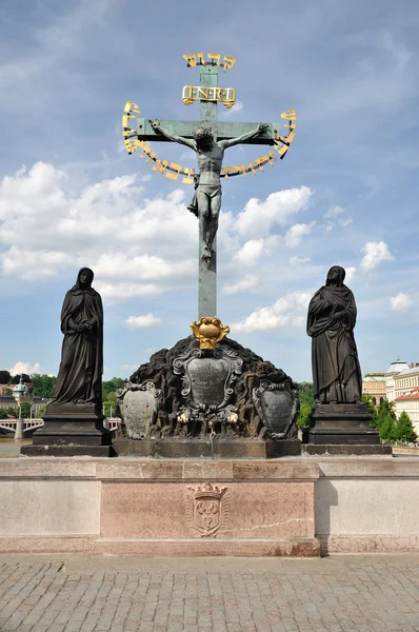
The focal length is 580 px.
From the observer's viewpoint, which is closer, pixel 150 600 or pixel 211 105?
pixel 150 600

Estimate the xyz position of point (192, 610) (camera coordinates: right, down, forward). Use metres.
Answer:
(-0.17, 2.84, 5.62)

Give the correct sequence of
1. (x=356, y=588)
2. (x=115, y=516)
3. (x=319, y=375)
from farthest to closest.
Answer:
(x=319, y=375)
(x=115, y=516)
(x=356, y=588)

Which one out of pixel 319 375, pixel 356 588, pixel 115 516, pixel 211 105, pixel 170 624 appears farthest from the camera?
pixel 211 105

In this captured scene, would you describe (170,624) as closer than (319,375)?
Yes

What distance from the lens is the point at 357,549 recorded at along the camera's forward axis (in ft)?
25.9

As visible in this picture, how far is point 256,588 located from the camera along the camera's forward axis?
6.29 meters

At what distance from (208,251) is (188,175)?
171cm

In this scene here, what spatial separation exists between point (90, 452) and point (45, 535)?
4.15ft

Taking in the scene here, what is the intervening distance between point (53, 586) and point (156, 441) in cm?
250

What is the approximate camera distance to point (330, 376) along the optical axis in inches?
366

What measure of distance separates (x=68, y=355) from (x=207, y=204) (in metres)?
3.77

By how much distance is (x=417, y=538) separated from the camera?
7.98 meters

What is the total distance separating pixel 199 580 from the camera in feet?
21.3

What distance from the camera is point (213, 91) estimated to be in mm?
11523

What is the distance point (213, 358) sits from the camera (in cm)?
912

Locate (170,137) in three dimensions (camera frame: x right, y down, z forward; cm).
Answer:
(-76, -344, 1122)

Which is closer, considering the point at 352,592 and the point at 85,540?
the point at 352,592

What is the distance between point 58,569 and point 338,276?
19.9 ft

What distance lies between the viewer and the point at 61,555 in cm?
765

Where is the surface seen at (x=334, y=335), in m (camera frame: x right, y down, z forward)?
(2.01, 0.31, 9.38)

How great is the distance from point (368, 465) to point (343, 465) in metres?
0.36

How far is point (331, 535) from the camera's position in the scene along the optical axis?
7.98 meters
